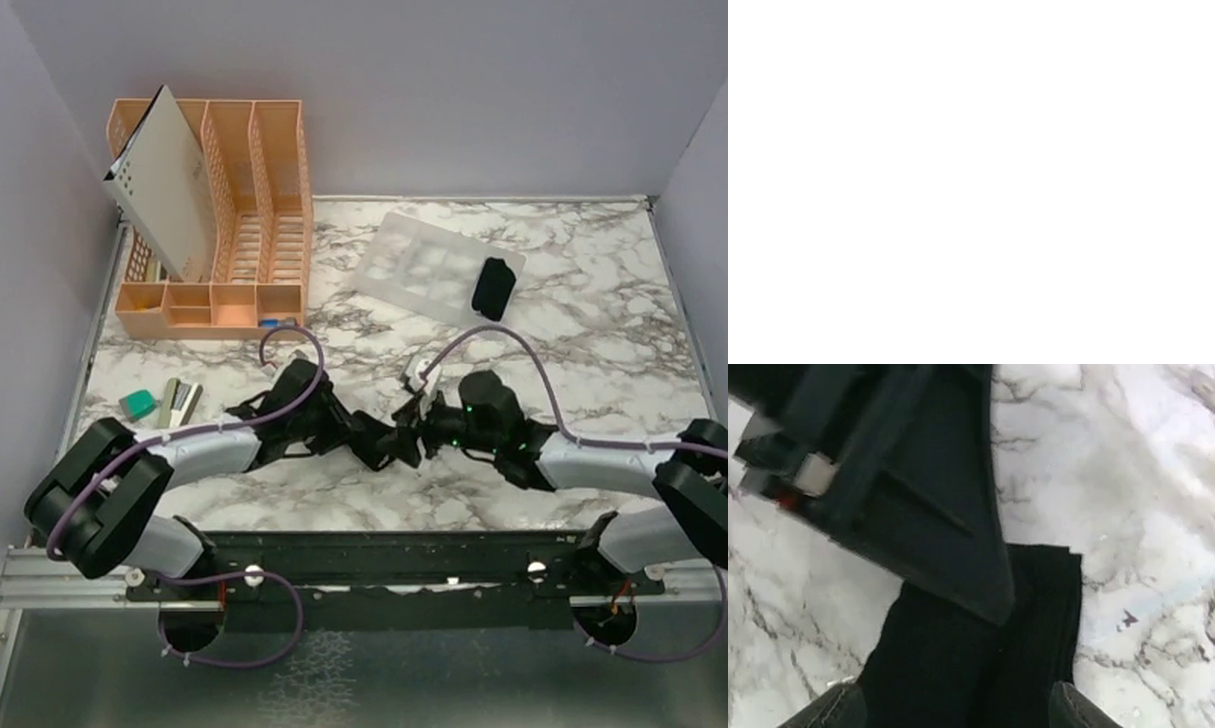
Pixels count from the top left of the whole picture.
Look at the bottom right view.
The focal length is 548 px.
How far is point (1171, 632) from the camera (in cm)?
21.7
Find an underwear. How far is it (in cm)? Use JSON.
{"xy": [974, 692], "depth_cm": 19.8}
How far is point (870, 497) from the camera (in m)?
0.156
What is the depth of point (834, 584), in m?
0.247
